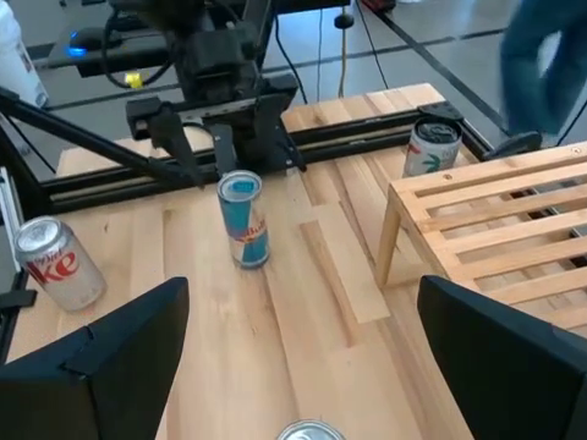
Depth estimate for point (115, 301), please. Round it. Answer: 20 in
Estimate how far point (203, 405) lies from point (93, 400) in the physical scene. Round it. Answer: 16 in
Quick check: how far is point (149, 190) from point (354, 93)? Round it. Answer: 81 in
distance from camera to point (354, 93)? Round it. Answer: 98 in
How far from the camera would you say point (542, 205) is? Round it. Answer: 14 in
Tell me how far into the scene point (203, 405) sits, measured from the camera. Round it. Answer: 16 in
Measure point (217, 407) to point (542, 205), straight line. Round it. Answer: 15 in
